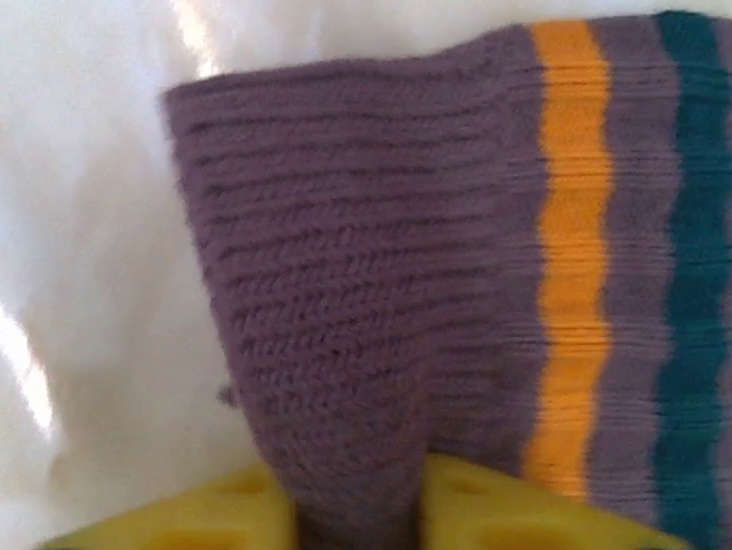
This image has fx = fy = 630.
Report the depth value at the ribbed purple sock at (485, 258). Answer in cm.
Depth: 8.5 centimetres.

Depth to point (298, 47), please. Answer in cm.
Maybe 8.5 centimetres.

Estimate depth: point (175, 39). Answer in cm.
Looks like 8.2 centimetres.

